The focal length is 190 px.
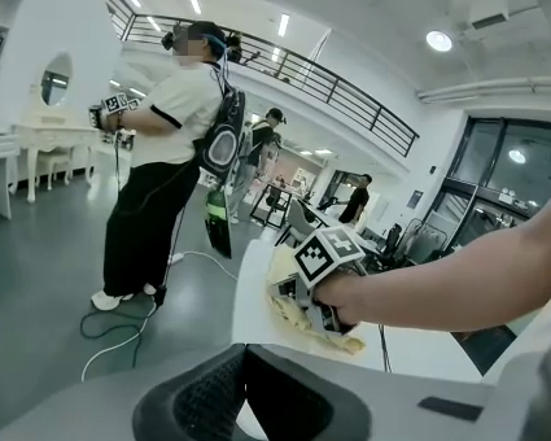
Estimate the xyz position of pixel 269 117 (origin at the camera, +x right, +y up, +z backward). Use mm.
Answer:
(-66, 1566, -2865)

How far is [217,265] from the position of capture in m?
1.807

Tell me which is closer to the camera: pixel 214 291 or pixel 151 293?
pixel 151 293

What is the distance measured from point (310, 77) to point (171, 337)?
18.333 feet

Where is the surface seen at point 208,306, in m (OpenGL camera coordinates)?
(-0.474, -0.615, -1.256)

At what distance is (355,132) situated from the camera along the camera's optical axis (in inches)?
181.99

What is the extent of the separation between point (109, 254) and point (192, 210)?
213.4 centimetres

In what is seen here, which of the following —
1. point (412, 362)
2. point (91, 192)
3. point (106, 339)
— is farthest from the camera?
point (91, 192)

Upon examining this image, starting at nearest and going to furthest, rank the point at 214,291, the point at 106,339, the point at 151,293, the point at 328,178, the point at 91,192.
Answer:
1. the point at 106,339
2. the point at 151,293
3. the point at 214,291
4. the point at 91,192
5. the point at 328,178

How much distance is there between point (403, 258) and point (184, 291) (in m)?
4.578

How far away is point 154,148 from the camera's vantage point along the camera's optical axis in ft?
2.304

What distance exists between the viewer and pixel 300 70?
4279 millimetres

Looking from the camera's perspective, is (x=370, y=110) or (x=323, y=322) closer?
(x=323, y=322)

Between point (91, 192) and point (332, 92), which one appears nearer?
point (91, 192)

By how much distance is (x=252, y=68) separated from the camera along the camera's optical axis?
13.473 feet

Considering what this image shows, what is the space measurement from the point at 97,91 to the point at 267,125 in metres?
2.651

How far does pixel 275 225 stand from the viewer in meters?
3.970

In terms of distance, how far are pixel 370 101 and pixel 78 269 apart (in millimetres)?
6258

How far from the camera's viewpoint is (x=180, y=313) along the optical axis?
1.080 m

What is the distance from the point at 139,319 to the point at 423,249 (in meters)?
4.875

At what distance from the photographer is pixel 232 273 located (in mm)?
1806

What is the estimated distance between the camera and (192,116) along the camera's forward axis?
2.351 ft

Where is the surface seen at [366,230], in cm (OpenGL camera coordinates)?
(258.4, -23.5, -546.4)
